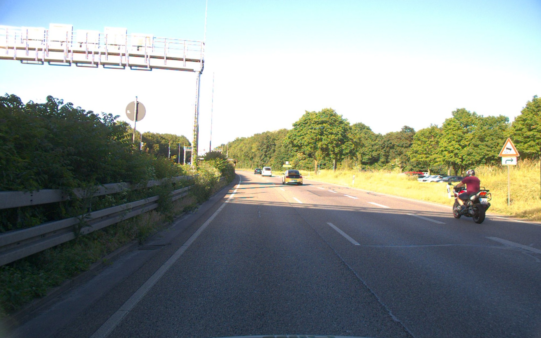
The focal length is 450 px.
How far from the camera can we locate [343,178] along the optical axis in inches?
2180

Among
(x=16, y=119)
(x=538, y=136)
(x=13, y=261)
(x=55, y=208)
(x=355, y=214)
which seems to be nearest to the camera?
(x=13, y=261)

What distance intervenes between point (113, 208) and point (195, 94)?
72.6 ft

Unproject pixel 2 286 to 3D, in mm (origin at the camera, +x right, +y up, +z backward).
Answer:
(-2695, -1132, -4497)

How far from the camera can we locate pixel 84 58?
29.6 metres

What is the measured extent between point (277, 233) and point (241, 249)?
237 centimetres

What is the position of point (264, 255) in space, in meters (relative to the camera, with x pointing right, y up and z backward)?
(-0.18, -1.48, -7.91)

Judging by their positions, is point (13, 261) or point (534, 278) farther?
point (534, 278)

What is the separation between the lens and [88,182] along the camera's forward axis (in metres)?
7.56

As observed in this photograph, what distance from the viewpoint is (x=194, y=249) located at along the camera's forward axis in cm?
846

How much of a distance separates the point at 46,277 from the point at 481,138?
256 feet

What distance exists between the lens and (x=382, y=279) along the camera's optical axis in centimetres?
645

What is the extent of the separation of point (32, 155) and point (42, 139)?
20.7 inches

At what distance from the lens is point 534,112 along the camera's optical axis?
55145 millimetres

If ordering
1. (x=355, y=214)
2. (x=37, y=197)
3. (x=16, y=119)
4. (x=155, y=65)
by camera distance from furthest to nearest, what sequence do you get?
(x=155, y=65), (x=355, y=214), (x=16, y=119), (x=37, y=197)

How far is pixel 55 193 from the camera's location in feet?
21.3

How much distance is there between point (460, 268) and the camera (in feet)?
23.7

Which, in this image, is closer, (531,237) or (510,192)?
(531,237)

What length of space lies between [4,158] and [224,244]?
4.73m

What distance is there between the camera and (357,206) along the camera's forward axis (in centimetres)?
1934

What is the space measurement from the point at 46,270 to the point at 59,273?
0.26 metres

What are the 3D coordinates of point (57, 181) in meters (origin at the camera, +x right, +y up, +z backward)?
(-3.15, -0.21, -6.59)

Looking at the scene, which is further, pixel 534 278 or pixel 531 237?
pixel 531 237
